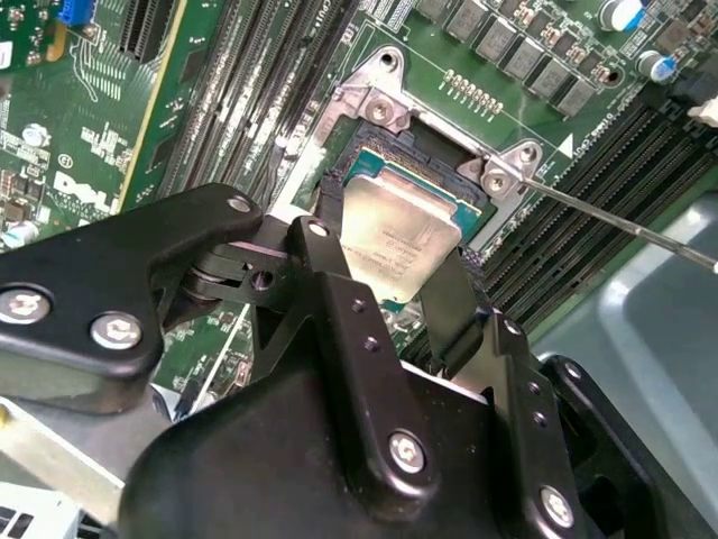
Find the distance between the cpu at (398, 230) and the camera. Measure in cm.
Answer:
Estimated at 14.8 cm.
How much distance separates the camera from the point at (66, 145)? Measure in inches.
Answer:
The camera is 6.1 in from the point at (66, 145).
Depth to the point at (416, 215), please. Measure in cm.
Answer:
Roughly 14.4 cm.
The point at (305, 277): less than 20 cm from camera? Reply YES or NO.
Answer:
YES
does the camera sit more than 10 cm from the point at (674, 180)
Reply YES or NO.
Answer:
YES
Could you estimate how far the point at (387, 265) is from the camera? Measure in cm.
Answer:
I'd say 15.6 cm.
